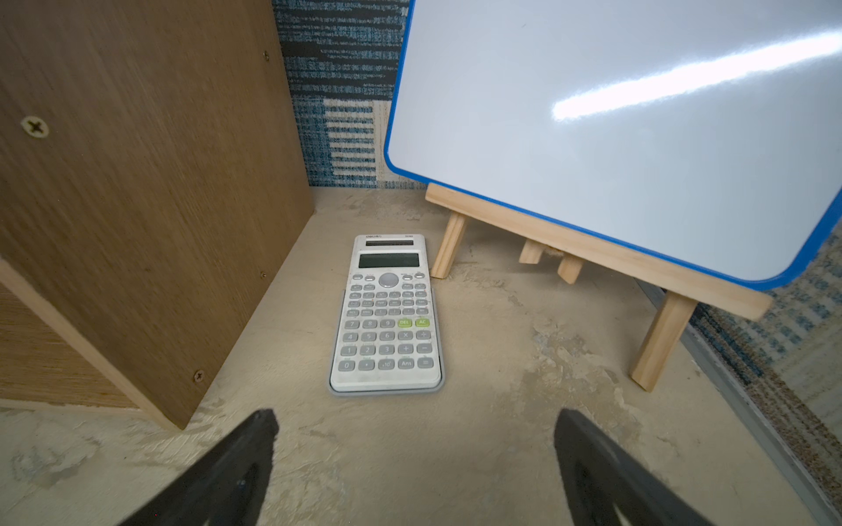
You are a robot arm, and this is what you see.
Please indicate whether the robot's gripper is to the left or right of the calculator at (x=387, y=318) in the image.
Right.
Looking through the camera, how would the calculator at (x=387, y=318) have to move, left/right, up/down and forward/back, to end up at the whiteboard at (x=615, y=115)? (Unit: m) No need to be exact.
Right 0.15 meters, up 0.13 meters, back 0.05 meters.
